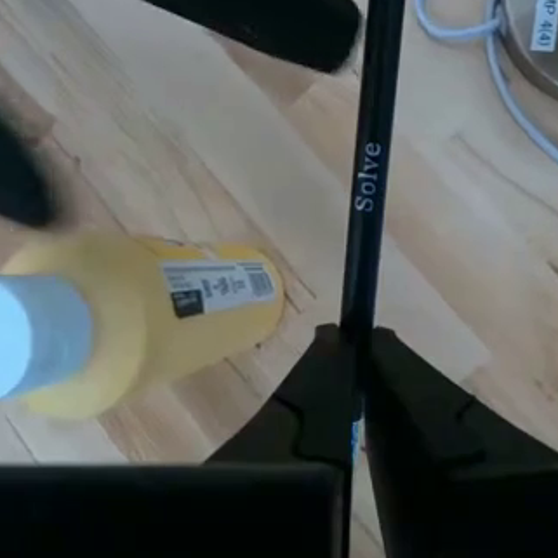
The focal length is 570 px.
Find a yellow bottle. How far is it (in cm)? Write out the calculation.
Location: (112, 312)
Edges: (69, 237), (136, 392)
Size in pixels = √((136 − 69)² + (392 − 237)²) = 169 px
True size ≈ 4.3 cm
Distance from the camera = focal length × true size / size in pixels = 570 × 4.3 / 169 = 14.5 cm
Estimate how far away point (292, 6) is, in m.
0.087
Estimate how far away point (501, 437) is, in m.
0.065
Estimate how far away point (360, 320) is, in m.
0.100
